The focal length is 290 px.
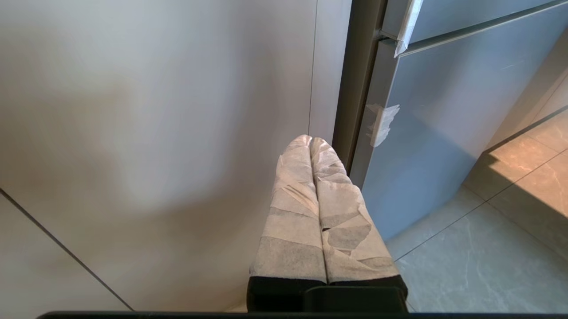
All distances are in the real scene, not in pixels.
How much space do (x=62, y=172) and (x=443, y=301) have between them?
42.09 inches

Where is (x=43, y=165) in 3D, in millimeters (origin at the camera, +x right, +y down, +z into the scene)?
(-289, 6, 362)

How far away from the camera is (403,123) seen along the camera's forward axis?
592 millimetres

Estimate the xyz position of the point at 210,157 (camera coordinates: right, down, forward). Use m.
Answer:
(-0.118, -0.005, 0.496)

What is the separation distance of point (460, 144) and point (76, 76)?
0.90 metres

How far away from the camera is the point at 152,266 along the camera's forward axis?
593mm

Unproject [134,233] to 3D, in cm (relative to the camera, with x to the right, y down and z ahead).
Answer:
(-25.3, 12.8, 51.2)

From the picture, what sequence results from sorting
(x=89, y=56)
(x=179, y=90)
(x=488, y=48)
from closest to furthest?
(x=89, y=56)
(x=179, y=90)
(x=488, y=48)

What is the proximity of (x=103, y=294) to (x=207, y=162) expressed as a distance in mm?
346

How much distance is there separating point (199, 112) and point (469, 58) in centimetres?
52.3

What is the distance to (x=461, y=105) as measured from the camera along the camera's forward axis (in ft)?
2.23

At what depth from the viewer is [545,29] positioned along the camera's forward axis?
2.195 ft

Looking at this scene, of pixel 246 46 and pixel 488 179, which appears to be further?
pixel 488 179

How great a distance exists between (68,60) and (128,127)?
0.333ft

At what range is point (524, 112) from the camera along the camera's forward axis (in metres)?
1.21

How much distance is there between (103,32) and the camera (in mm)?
310

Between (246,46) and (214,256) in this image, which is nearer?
(246,46)

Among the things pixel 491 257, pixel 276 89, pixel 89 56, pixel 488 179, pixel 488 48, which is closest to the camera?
pixel 89 56

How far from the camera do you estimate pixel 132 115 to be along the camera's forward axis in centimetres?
38.1

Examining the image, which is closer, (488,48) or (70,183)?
(70,183)

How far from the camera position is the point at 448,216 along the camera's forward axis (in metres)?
1.14

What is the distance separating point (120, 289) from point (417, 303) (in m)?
0.85

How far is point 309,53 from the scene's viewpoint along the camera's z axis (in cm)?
46.8
